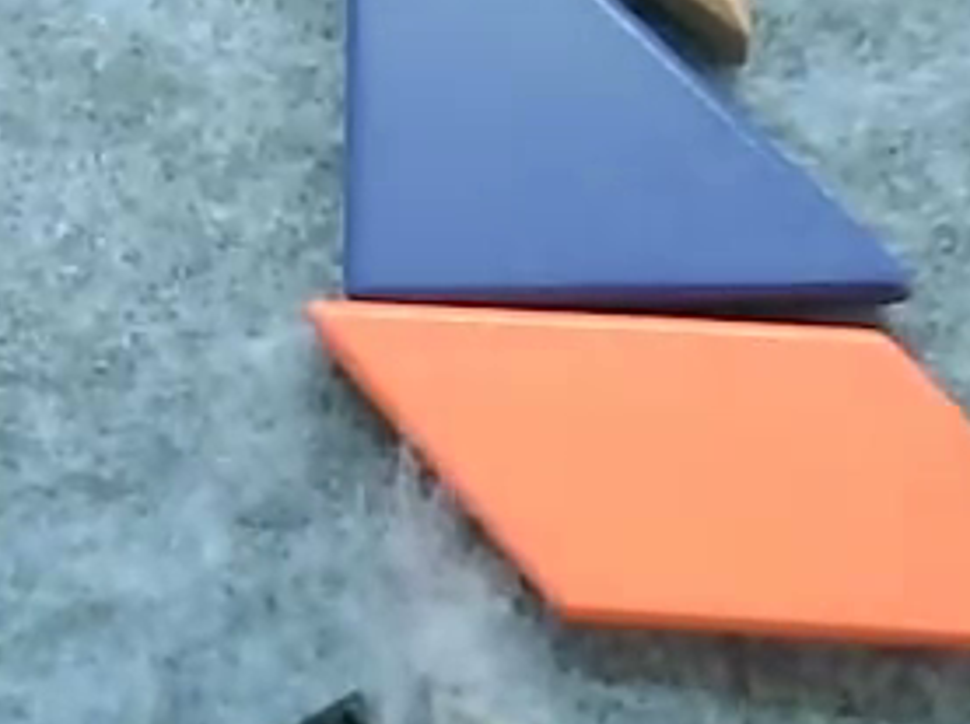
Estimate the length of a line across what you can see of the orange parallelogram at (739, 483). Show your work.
Actual size ≈ 2.5 cm
Endpoints: (729, 631), (751, 324)
Size in pixels = √((751 − 729)² + (631 − 324)²) = 308 px
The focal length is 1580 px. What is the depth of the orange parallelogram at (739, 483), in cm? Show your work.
Depth = focal length × actual size ÷ size in pixels = 1580 × 2.5 ÷ 308 = 12.8 cm
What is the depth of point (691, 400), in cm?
12.7
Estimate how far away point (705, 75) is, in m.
0.131
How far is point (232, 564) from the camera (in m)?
0.136
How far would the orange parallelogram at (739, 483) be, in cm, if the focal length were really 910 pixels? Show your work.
Depth = focal length × actual size ÷ size in pixels = 910 × 2.5 ÷ 308 = 7.4 cm
